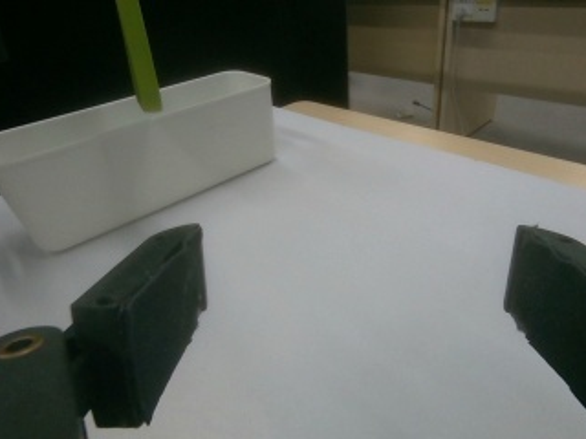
The depth of the surface at [233, 110] is 41.9 centimeters.
The distance from the camera to the surface at [577, 324] comes out to 7.3 centimeters.
Relative to the camera, the surface at [519, 52] is deeper than the surface at [480, 396] by 124.4 centimeters.
The direct distance between the surface at [233, 110] and the surface at [429, 32] works out to 157.8 centimeters.
